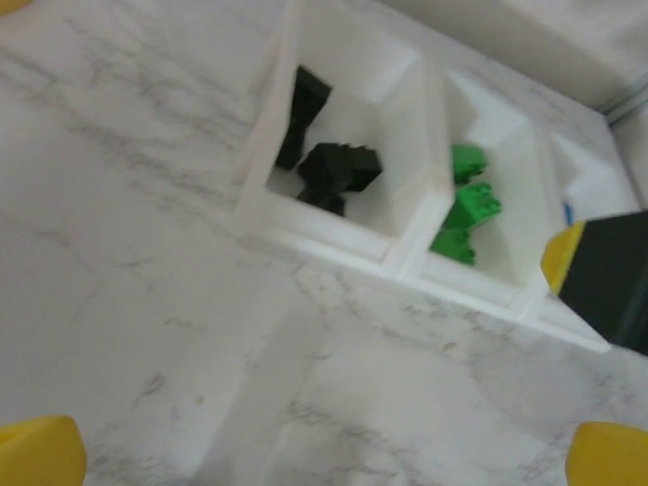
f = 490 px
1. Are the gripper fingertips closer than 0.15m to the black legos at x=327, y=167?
No.
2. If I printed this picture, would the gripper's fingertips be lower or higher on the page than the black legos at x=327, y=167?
Lower.
